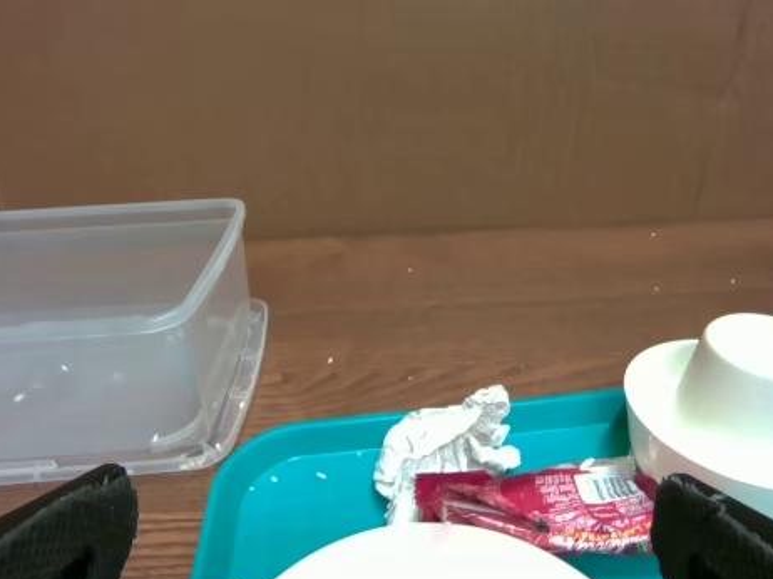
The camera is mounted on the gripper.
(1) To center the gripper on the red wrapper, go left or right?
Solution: right
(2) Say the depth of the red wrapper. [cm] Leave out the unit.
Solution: 27.3
